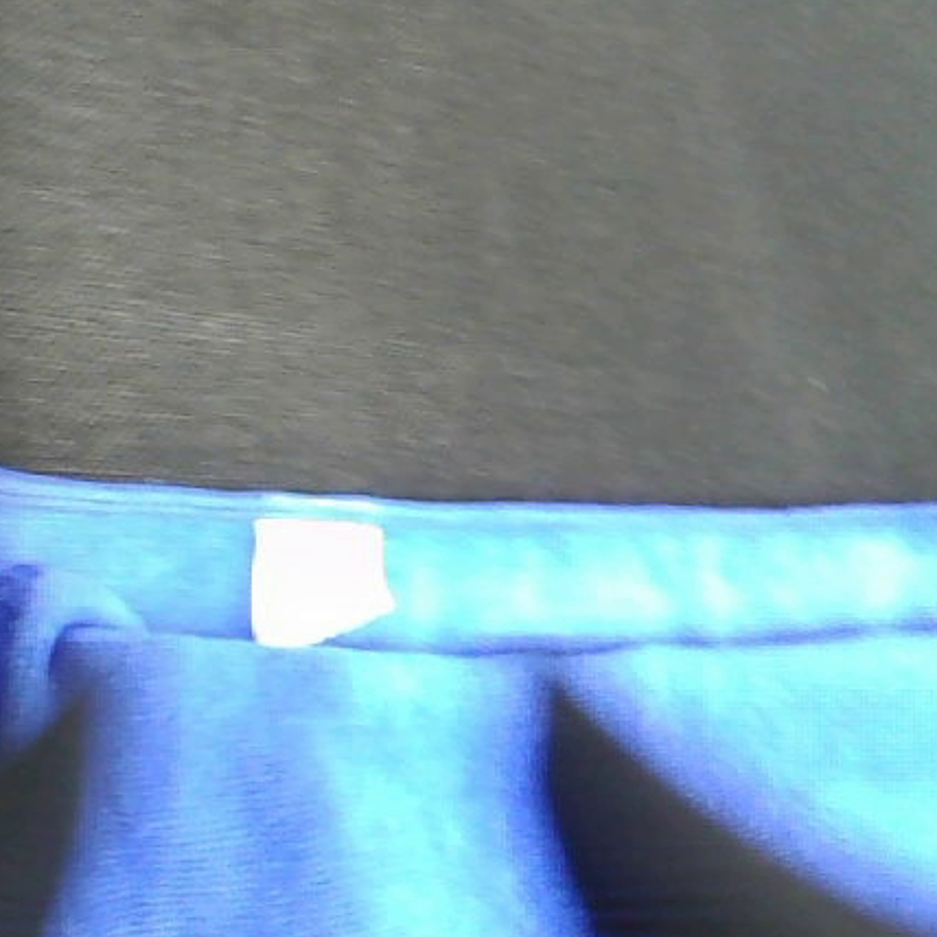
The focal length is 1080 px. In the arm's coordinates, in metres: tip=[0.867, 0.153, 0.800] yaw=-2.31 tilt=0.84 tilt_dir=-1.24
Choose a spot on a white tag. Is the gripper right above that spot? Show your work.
White tag: at (318, 579)
Spot straight below the gripper: (113, 747)
Gap right in the image ≈ 0.038 m
Gap up in the image ≈ 0.032 m
Image right, in the arm's axes = (cos(yaw), sin(yaw)) = (cos(-2.31), sin(-2.31)) = (-0.674, -0.739)
Image up, in the arm's axes = (-sin(yaw), cos(yaw)) = (0.739, -0.674)
Move = gap right × image right + gap up × image up = 0.038 × (-0.674, -0.739) + 0.032 × (0.739, -0.674) = (-0.002, -0.050) m
Goal = tip + move = (0.867, 0.153) + (-0.002, -0.050) = (0.865, 0.103) m
Length of the move = √((-0.002)² + (-0.050)²) = 0.050 m
Lined up (within 0.02 m)? 0.050 ≥ 0.02, so no
